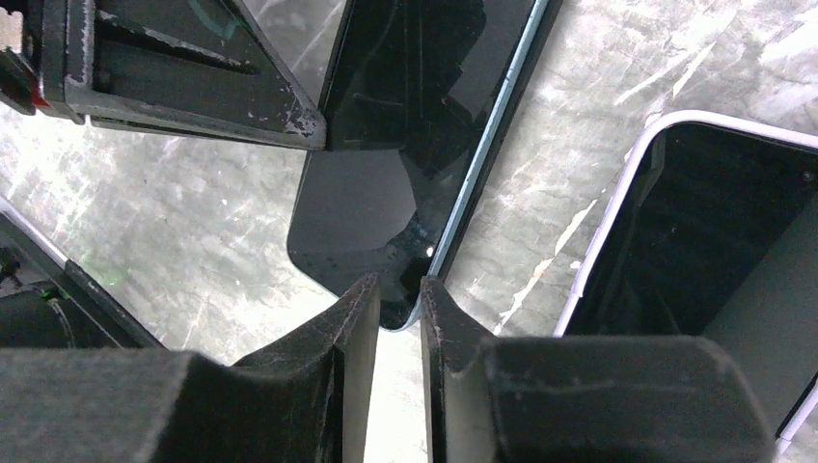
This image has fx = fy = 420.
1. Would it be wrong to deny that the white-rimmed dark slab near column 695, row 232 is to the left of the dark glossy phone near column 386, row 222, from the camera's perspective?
no
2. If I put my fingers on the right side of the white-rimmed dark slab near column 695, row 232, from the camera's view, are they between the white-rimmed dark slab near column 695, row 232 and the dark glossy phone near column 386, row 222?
no
